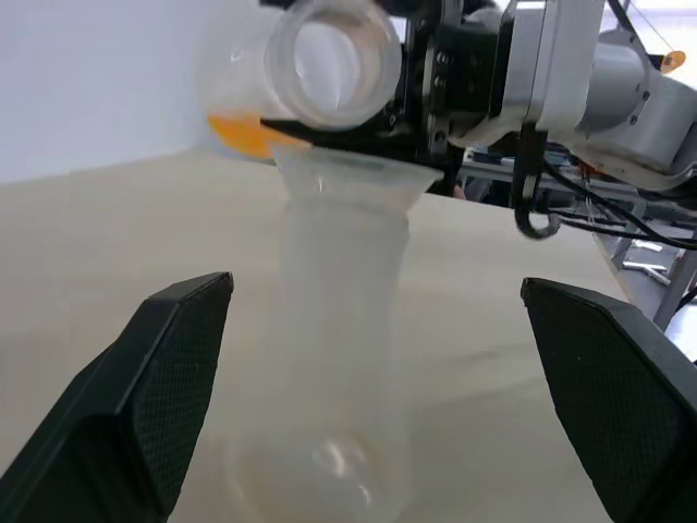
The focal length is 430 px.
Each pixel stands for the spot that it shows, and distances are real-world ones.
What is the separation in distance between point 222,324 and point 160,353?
0.114ft

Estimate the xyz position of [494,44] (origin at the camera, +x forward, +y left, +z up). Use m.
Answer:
(0.174, -0.060, 0.090)

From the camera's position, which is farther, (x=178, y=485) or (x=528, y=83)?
(x=528, y=83)

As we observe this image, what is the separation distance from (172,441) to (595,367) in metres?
0.07

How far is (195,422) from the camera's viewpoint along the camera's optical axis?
3.02 inches

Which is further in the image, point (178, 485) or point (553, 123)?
point (553, 123)

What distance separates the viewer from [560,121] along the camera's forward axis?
182 millimetres

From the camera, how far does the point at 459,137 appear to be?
0.20m

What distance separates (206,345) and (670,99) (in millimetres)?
281

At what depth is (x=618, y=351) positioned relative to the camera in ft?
0.23

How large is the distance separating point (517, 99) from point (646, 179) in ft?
0.51

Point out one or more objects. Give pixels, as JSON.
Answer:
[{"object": "bottle", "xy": [338, 359]}, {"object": "funnel", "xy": [350, 180]}]

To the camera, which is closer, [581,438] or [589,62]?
[581,438]

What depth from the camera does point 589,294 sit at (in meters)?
0.08

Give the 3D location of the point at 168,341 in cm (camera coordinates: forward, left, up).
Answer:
(6.6, 2.8, -1.2)

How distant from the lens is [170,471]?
6.7 cm

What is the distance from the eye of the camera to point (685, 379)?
0.195 feet

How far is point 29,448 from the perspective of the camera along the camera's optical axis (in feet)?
0.18
